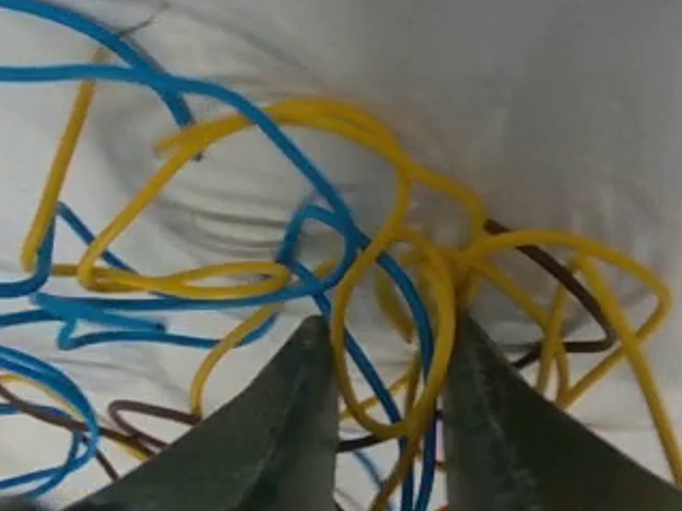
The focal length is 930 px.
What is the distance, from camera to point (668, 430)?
0.496 feet

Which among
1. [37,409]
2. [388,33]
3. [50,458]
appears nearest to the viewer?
[388,33]

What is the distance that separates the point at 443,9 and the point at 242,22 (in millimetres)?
26

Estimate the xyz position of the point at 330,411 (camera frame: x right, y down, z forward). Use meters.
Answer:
(-0.001, 0.020, 0.119)

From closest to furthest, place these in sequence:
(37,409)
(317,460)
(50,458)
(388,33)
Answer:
(317,460) < (388,33) < (37,409) < (50,458)

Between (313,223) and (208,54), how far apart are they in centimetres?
3.1

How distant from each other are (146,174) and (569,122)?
65 millimetres

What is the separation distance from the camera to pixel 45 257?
162 mm

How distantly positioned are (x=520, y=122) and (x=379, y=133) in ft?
0.061

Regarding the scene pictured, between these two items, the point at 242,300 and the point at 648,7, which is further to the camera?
the point at 242,300

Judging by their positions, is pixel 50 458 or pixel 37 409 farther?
pixel 50 458

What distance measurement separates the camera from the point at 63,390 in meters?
0.205

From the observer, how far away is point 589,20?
100mm

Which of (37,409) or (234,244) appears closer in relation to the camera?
(234,244)

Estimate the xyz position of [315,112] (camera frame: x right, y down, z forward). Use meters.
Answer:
(-0.003, -0.019, 0.120)

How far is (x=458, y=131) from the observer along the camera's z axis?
0.117 metres

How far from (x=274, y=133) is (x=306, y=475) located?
0.055 meters

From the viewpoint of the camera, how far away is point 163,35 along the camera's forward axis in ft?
0.397

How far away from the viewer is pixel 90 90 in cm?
13.1

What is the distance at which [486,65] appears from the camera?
0.356ft

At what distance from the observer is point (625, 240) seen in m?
0.123

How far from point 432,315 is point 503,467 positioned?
56 mm

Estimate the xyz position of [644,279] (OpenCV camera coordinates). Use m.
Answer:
(0.042, 0.003, 0.126)
